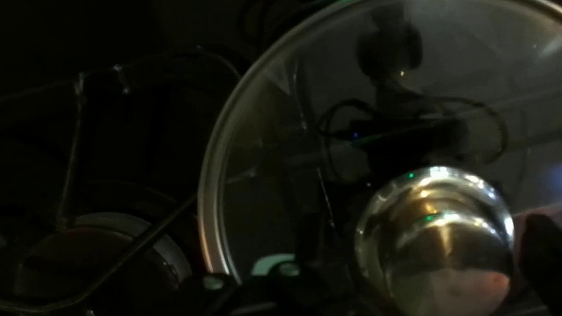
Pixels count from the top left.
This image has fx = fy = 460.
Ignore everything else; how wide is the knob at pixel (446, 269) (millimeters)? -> Around 57 millimeters.
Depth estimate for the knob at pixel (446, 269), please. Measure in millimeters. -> Around 152 millimeters.
